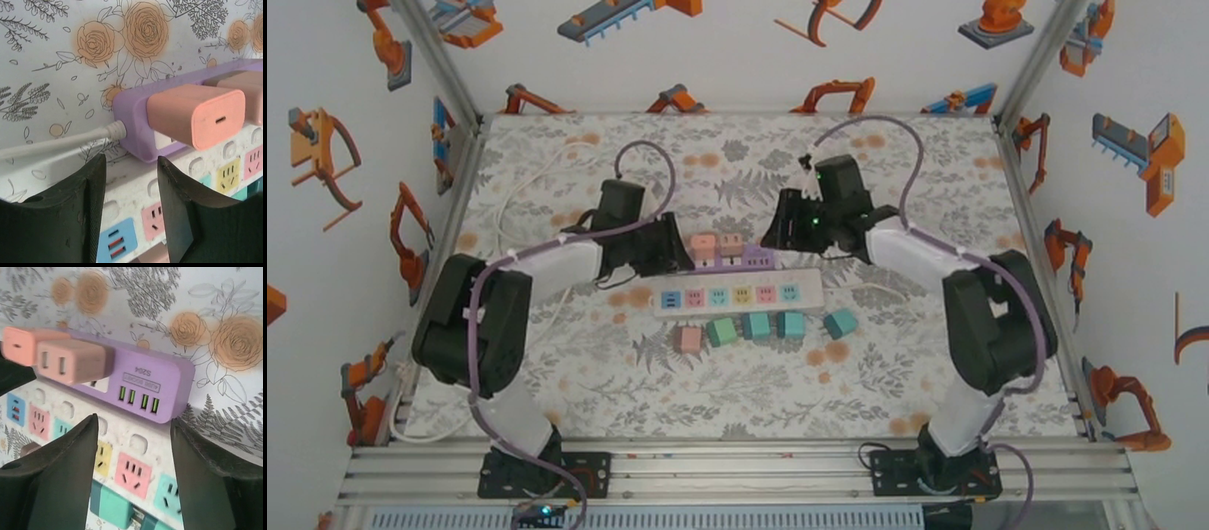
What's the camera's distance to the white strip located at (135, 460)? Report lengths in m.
0.212 m
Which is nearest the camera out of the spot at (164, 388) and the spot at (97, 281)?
the spot at (164, 388)
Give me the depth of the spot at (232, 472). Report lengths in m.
0.067 m
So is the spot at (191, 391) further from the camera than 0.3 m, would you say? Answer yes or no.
no
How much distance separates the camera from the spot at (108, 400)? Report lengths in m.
0.214 m
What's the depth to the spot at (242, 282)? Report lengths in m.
0.167 m
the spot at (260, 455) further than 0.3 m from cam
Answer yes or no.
no
